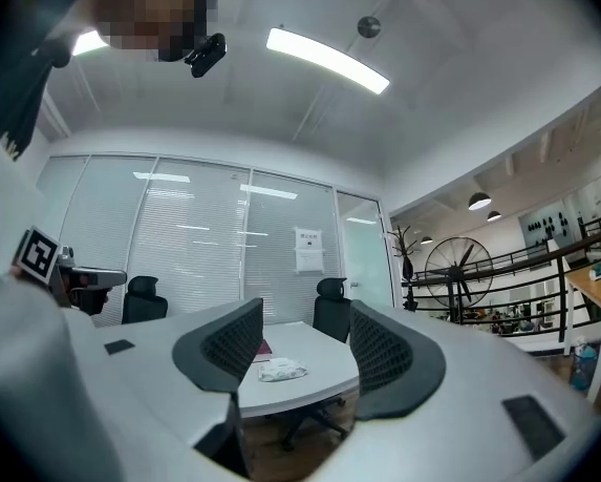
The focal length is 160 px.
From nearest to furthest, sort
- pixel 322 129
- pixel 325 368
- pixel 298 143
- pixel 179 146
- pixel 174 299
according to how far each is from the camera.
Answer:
pixel 325 368 → pixel 174 299 → pixel 179 146 → pixel 298 143 → pixel 322 129

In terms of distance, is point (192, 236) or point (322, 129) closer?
point (192, 236)

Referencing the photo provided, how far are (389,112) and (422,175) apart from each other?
1.14 m

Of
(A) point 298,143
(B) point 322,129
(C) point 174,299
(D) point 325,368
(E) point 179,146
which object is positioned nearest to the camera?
(D) point 325,368

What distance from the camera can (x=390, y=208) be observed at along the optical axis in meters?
2.27

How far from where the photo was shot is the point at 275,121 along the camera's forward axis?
6.264 ft

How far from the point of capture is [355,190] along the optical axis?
214.2 centimetres

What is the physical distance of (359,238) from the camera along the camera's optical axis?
2.02 metres

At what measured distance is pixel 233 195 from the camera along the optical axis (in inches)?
59.13

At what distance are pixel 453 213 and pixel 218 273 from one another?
4.63 metres

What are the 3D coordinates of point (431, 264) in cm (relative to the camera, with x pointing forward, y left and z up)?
(147.7, -146.4, -29.1)

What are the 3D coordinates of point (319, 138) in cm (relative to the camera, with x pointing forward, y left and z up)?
(213.9, -28.7, 158.1)

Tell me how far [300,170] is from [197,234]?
1.38 meters

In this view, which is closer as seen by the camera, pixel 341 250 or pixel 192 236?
pixel 192 236

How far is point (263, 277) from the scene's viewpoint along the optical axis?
143.7cm

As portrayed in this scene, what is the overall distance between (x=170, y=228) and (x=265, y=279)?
995 millimetres

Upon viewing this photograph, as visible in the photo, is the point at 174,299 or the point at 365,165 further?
the point at 365,165

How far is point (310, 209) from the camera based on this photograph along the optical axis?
5.901ft

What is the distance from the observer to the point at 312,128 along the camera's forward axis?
2.11 m

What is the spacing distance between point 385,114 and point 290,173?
1887mm

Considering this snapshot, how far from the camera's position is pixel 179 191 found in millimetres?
1299

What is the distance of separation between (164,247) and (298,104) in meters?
2.44

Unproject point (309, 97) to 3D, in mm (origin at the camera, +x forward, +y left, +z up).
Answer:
(1710, -121, 2005)
